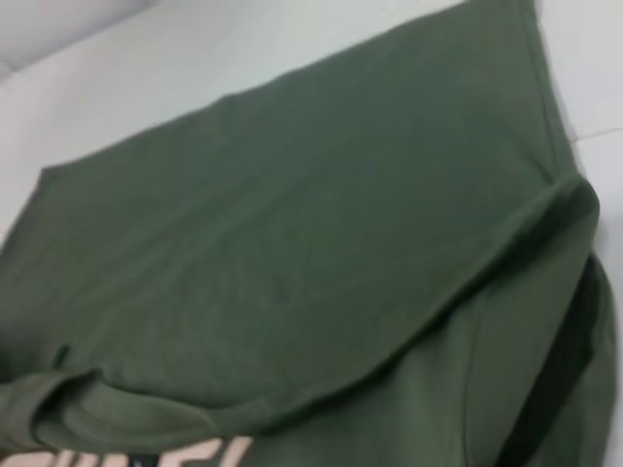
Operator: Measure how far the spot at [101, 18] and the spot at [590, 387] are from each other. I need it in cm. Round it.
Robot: Just about 97 centimeters.
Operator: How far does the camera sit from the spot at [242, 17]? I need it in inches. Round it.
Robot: That's 28 inches.
